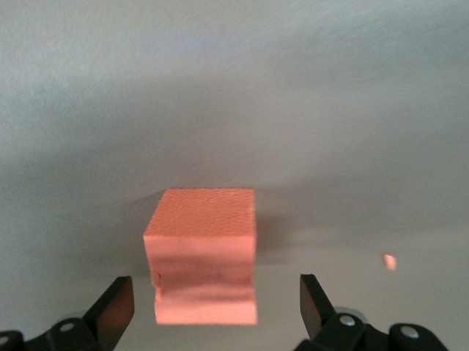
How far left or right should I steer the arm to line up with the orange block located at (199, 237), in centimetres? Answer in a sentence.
Measured sideways from the fingers, the position of the orange block located at (199, 237) is 0.7 cm left.
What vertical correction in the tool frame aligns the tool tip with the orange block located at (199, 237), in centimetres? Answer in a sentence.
In the tool frame, the up-or-down offset from the tool line to the orange block located at (199, 237) is 3.3 cm up.
